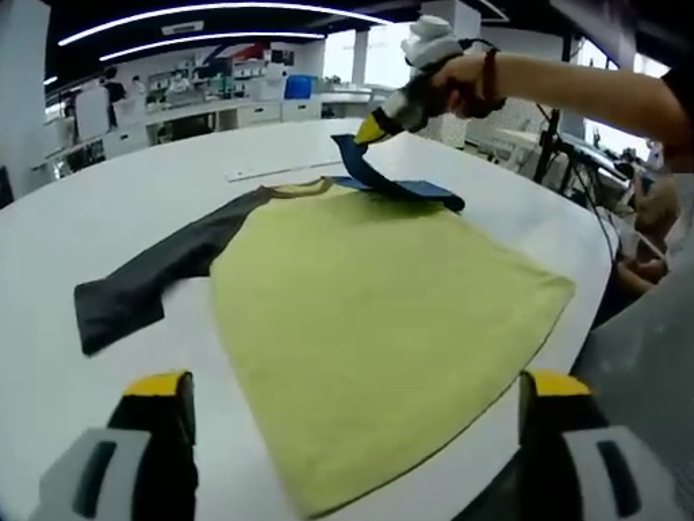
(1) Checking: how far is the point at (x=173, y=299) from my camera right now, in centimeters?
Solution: Approximately 24.7 cm.
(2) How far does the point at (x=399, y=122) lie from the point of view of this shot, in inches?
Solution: Approximately 12.3 in.
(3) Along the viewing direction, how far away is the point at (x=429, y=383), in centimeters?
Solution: Approximately 19.4 cm.
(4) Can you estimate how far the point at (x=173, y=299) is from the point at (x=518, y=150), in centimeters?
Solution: Approximately 267.0 cm.
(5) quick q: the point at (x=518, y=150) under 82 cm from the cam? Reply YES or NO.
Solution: NO.
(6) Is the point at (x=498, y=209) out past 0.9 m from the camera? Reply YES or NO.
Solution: NO.
